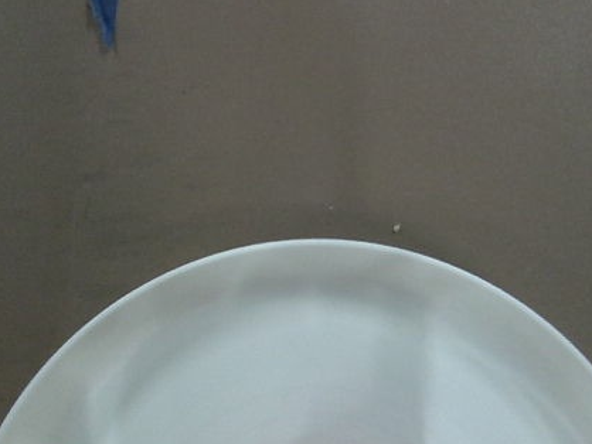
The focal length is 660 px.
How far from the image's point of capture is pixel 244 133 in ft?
0.652

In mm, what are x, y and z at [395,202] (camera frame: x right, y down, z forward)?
(30, -6, 196)

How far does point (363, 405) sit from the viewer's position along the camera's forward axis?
0.183m

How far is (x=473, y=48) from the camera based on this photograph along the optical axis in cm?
20.2

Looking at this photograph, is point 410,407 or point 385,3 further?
point 385,3

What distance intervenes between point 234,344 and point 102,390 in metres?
0.038

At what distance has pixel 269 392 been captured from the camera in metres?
0.183

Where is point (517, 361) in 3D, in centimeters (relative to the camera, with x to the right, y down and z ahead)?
(6.0, 3.8, 17.8)

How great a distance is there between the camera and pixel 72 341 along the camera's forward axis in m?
0.169

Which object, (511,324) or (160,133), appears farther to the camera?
(160,133)

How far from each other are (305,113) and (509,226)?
0.069 m

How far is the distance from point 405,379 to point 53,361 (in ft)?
0.311

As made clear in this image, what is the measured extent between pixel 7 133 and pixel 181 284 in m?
0.076

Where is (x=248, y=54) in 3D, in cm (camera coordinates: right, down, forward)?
(-1.4, -5.1, 20.2)

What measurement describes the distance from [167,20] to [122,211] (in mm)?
61

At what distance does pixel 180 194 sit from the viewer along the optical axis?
19.6 centimetres

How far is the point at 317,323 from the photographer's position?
0.183 metres

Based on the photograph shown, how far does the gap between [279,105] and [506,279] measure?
0.085 metres

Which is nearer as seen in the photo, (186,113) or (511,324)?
(511,324)

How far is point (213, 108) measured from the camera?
200mm

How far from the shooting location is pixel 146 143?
0.198m
